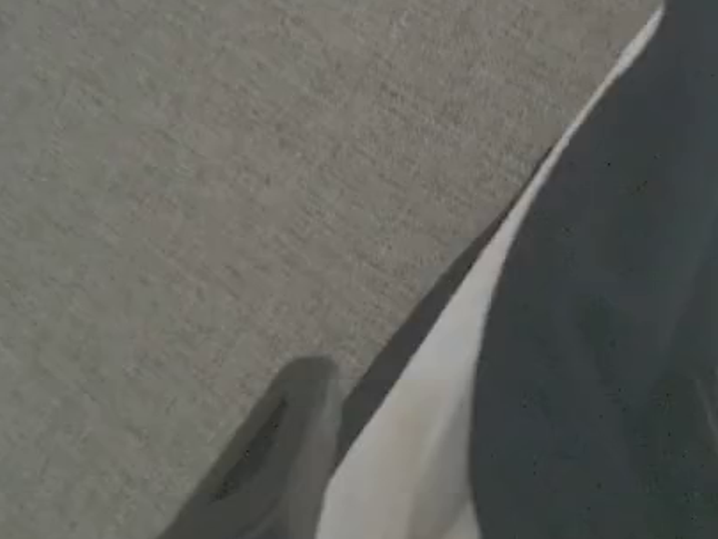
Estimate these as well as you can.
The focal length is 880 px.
(1) farther from camera: the surface at (461, 429) or the surface at (304, 6)?
Solution: The surface at (304, 6)
(2) I'd like the distance from the camera to the surface at (507, 66). A rough figure will do.
Solution: 6 inches
(3) camera distance: the surface at (516, 93) less than the surface at (116, 162)? (yes/no)
Solution: Yes
(4) Straight-line distance, the surface at (116, 162) to the surface at (516, 93)? A rough figure will do.
Solution: 3 inches
(5) For this image, is the surface at (241, 20) less than 10 inches away from the camera? (yes/no)
Solution: Yes
(6) How far is the surface at (390, 43) from where the picture was taken? A rough figure will do.
Solution: 6 inches
(7) Estimate the true distance between the surface at (461, 429) and the surface at (241, 20). A rough figure will do.
Solution: 3 inches
